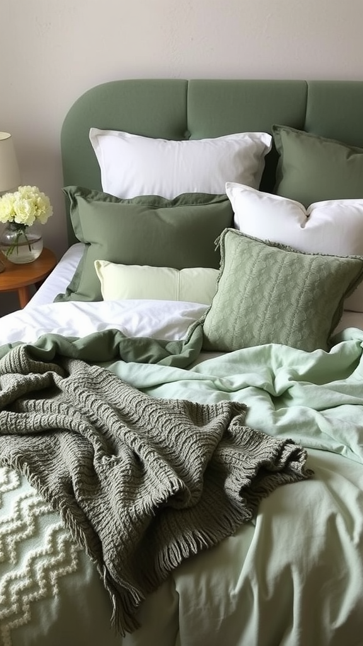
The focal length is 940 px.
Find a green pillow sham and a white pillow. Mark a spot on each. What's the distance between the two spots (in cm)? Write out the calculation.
Green pillow sham: at (143, 234), depth ≈ 339.5 cm
White pillow: at (177, 163), depth ≈ 357.8 cm
Offset in the image plane ≈ 31.2 cm
Depth offset = 357.8 − 339.5 = 18.3 cm
Total distance = √(offset in the image plane² + depth offset²) = √(31.2² + 18.3²) = 36.2 cm
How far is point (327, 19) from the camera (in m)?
3.63
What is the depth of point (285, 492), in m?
2.56
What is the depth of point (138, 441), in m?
2.60
